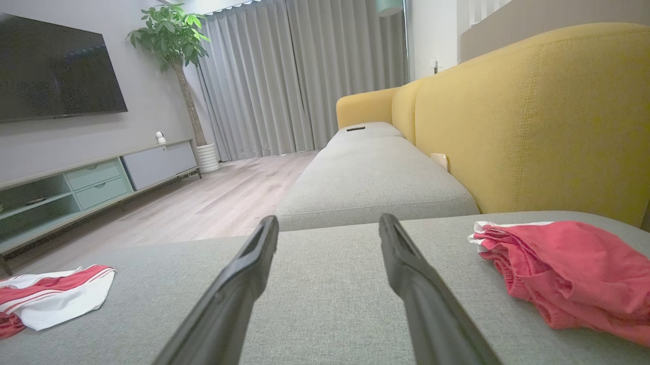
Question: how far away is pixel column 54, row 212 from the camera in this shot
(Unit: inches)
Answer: I'd estimate 65 inches.

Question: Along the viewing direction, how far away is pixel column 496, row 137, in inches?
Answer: Its depth is about 22 inches.

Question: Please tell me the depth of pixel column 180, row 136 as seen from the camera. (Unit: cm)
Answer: That's 330 centimeters.

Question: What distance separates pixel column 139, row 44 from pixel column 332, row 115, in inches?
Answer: About 97 inches, straight-line.

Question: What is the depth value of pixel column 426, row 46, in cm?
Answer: Pixel column 426, row 46 sits about 228 centimeters away.

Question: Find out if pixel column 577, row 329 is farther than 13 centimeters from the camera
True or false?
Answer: true

